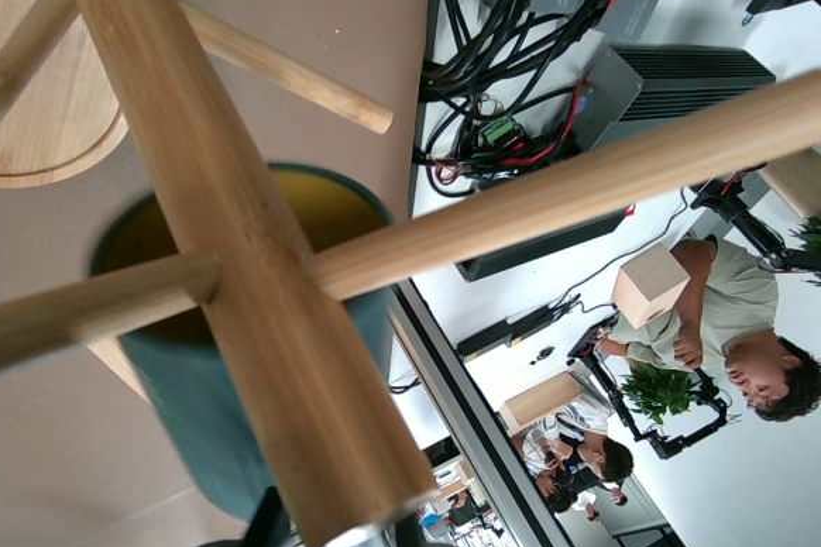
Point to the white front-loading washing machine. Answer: I can't answer that: there isn't a white front-loading washing machine in the photo.
